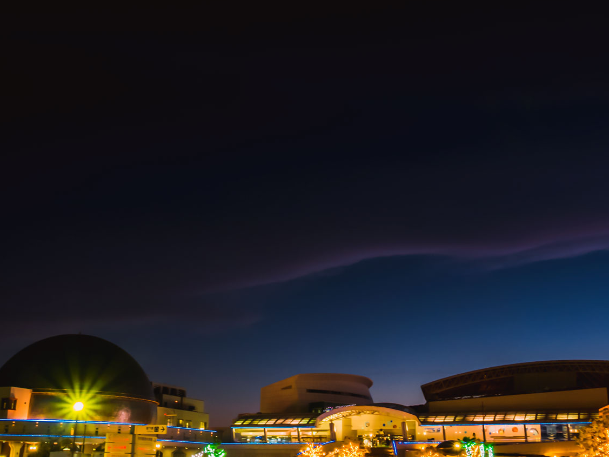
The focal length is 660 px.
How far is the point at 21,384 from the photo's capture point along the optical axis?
73.9m

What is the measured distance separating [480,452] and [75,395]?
4692 cm

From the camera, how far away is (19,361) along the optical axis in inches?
3046

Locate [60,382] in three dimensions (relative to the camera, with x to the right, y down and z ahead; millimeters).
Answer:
(-27079, 17102, 74378)

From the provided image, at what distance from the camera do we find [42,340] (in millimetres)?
80510

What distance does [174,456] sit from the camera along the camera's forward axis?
3121 inches

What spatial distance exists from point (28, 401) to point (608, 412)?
57.7 m

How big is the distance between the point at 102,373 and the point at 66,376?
4.06 metres

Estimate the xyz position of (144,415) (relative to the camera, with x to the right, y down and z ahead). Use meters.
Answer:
(-18.91, 22.12, 78.68)

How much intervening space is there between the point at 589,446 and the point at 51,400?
179 feet

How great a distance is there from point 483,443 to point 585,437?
8.28 meters

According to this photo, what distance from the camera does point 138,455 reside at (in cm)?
1894

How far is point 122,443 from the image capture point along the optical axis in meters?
18.2

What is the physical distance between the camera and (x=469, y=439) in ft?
146

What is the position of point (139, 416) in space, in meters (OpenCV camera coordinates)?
(-19.28, 21.95, 77.64)

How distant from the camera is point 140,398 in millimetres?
78978

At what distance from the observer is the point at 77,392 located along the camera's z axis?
243 feet

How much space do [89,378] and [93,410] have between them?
3.98 meters
